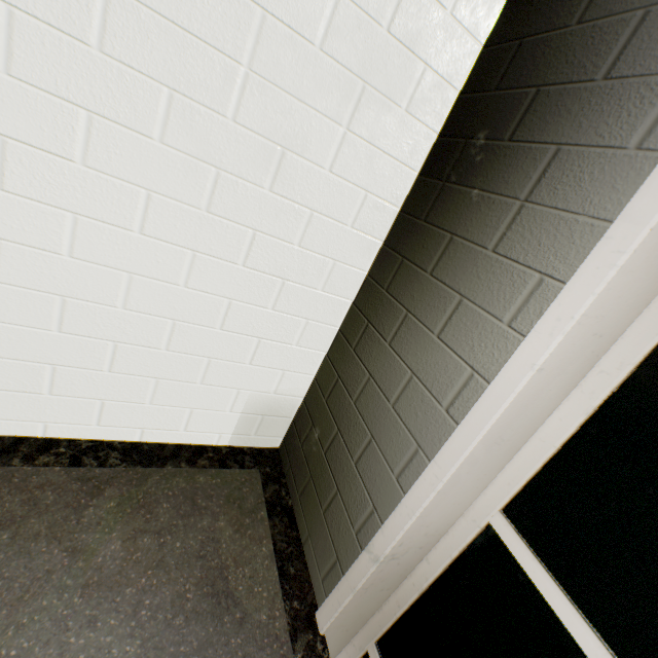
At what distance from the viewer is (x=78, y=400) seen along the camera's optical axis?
4.97 feet

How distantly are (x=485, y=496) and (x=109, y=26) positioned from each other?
72.2 inches

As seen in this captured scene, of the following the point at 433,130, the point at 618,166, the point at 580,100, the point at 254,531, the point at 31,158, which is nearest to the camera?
the point at 618,166

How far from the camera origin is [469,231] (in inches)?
45.7

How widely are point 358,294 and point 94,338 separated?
1207mm

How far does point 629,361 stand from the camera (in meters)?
0.83

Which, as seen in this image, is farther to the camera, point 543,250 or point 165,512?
point 165,512

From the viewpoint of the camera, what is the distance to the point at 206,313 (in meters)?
1.50

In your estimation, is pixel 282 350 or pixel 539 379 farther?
pixel 282 350

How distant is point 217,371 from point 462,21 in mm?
1800

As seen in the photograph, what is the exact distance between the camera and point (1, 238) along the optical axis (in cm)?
112

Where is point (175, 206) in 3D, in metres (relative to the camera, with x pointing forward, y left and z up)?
(1.24, 0.58, 0.46)

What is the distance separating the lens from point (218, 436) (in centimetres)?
191

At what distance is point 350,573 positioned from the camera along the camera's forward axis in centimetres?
127

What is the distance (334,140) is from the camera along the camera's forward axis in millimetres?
1307

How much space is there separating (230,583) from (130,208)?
1536 mm

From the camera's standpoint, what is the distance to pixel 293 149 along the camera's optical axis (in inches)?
50.3

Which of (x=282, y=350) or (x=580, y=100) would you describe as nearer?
(x=580, y=100)

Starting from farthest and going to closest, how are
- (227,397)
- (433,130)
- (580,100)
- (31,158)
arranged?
(227,397) → (433,130) → (31,158) → (580,100)

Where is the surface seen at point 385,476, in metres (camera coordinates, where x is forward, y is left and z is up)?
(1.25, -0.21, -0.56)

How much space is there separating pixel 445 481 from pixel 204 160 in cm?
137

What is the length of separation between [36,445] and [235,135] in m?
1.62

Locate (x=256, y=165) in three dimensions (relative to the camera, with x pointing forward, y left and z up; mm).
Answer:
(1262, 278, 629)
